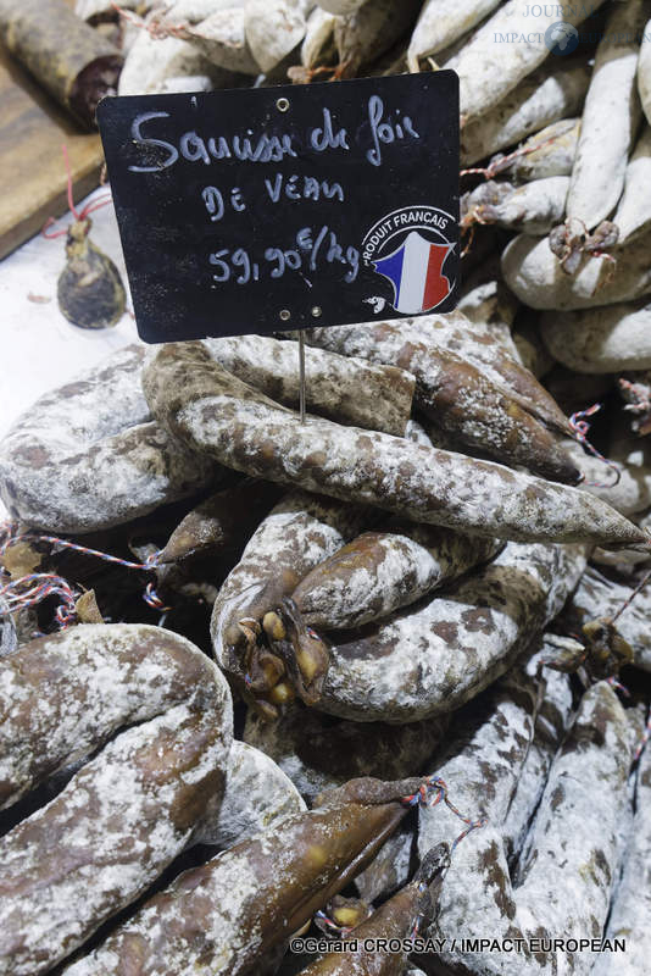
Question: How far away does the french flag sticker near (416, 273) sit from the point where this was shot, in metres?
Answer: approx. 0.351 metres

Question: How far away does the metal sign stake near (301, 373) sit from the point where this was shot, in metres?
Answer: approx. 0.361 metres

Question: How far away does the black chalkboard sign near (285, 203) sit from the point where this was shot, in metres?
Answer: approx. 0.331 metres

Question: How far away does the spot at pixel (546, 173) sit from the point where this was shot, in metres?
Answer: approx. 0.458 metres

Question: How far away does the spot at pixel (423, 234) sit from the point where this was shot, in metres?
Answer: approx. 0.345 metres

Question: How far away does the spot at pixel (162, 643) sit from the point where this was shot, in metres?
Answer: approx. 0.314 metres

